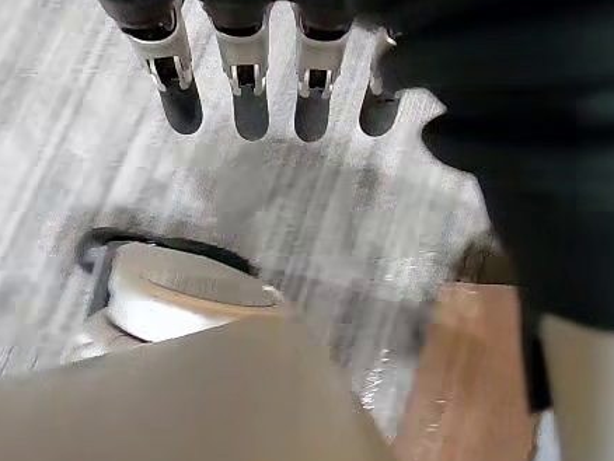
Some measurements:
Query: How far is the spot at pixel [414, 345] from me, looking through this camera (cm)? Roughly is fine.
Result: 53 centimetres
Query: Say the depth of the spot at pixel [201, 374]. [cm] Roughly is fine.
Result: 12 centimetres
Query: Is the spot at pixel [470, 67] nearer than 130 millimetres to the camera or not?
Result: yes
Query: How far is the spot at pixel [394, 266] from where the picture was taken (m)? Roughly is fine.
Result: 0.53 metres
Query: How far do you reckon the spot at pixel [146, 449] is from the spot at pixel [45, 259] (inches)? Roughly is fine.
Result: 17 inches
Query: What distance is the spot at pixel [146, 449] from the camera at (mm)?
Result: 94 millimetres
